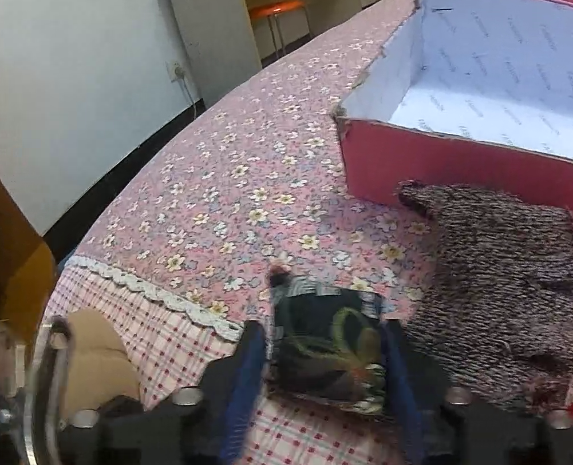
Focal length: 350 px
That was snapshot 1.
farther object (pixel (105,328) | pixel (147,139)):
pixel (147,139)
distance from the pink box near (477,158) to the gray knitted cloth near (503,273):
5 centimetres
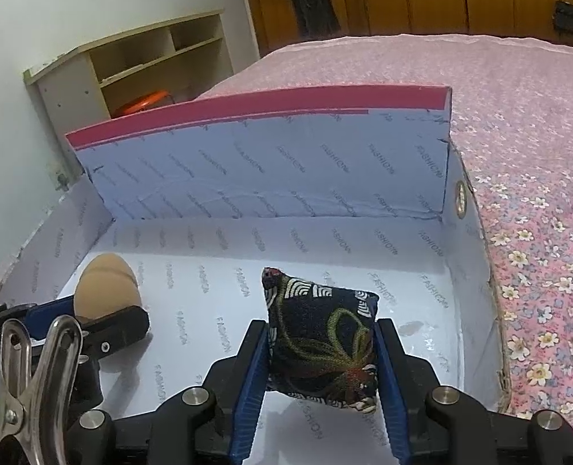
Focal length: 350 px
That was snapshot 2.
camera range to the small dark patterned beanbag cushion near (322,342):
10 centimetres
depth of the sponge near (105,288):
17 centimetres
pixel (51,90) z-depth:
109 centimetres
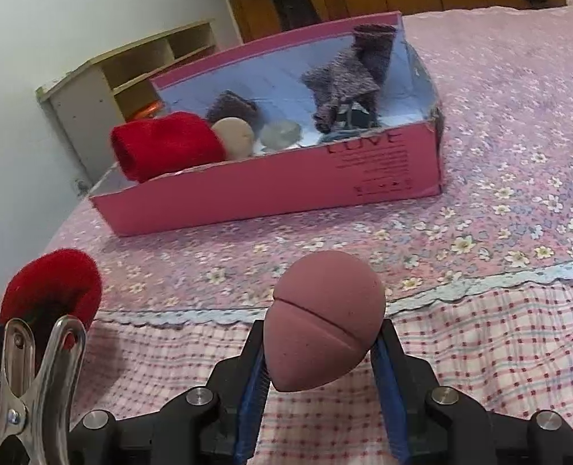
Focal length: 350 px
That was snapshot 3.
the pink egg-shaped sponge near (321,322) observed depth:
10 centimetres
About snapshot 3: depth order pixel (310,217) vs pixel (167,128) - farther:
pixel (167,128)
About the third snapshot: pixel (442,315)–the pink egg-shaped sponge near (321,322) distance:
7 centimetres
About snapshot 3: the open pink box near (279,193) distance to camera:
22 centimetres
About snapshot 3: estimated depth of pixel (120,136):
25 centimetres
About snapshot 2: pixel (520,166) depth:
24 centimetres
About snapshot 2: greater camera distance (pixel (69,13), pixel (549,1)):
pixel (549,1)
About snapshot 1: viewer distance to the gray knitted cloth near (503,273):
9 centimetres
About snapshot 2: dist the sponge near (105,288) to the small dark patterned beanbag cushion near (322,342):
13 centimetres
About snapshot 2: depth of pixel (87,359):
11 centimetres
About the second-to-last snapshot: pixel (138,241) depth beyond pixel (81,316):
9 centimetres
